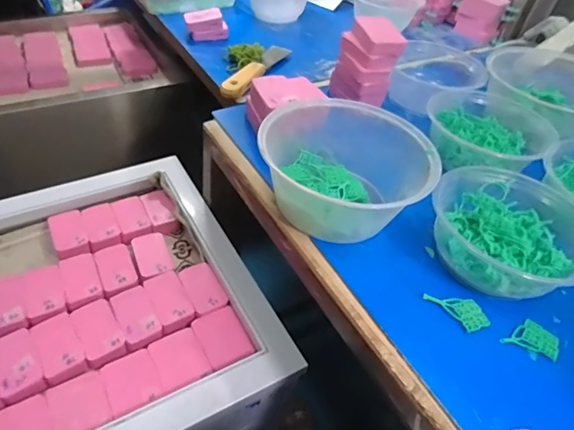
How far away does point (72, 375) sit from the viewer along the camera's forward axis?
46.8 cm

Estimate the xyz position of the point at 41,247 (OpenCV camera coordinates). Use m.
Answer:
(-0.356, 0.048, 0.585)

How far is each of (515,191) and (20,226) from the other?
2.073 ft

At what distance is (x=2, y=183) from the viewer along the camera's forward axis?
2.393 feet

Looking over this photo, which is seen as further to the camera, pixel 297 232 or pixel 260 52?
pixel 260 52

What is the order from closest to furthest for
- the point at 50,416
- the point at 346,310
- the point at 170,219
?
1. the point at 346,310
2. the point at 50,416
3. the point at 170,219

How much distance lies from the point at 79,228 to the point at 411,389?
0.477 meters

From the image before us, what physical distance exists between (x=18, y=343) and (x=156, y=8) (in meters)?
0.629

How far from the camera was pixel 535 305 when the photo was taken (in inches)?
16.59

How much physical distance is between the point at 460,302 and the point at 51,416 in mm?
415

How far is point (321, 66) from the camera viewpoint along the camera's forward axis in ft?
2.325

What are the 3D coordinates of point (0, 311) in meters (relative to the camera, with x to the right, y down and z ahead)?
(-0.348, 0.118, 0.491)

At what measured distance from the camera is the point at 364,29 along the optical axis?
538 millimetres

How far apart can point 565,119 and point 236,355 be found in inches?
19.79

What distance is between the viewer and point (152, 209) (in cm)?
64.7

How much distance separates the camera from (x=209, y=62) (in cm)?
67.4

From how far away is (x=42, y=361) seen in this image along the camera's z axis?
1.521 ft

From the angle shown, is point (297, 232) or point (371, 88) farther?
point (371, 88)

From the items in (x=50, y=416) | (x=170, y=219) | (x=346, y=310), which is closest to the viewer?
(x=346, y=310)

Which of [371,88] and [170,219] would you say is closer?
[371,88]

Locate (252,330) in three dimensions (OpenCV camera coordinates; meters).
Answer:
(-0.045, 0.138, 0.531)

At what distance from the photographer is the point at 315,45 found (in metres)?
0.784

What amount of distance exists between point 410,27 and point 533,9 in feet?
0.721
